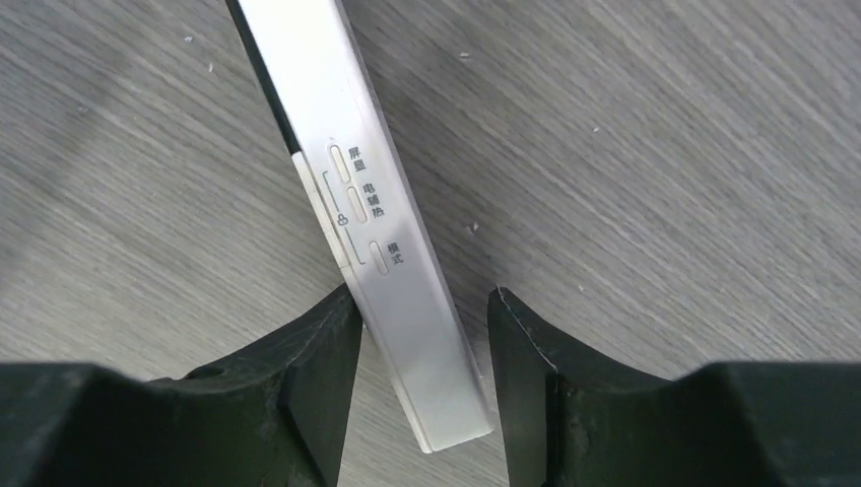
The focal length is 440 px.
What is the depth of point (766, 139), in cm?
14.4
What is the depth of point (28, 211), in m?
0.143
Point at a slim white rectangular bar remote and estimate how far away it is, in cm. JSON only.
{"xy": [296, 35], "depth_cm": 10.4}
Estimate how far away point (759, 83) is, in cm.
13.9
